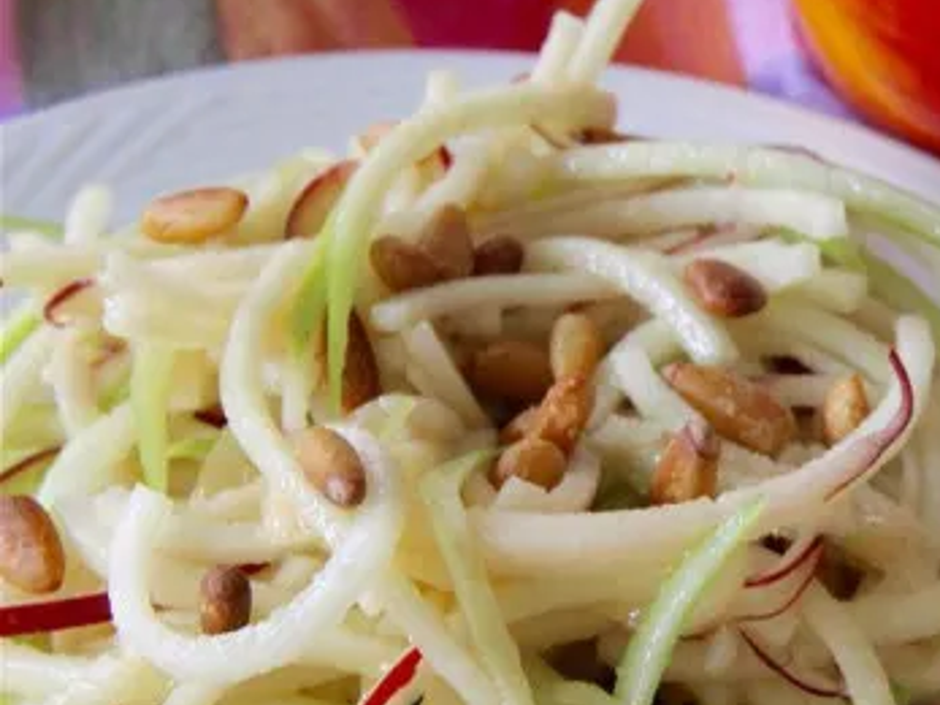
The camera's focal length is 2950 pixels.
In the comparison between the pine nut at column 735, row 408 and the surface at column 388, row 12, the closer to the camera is the pine nut at column 735, row 408.
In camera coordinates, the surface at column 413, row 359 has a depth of 26 centimeters.
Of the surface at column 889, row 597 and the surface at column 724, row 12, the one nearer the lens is the surface at column 889, row 597.
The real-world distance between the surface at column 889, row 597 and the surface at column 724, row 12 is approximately 13 centimeters.
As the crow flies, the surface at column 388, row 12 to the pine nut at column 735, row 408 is 12 centimeters.
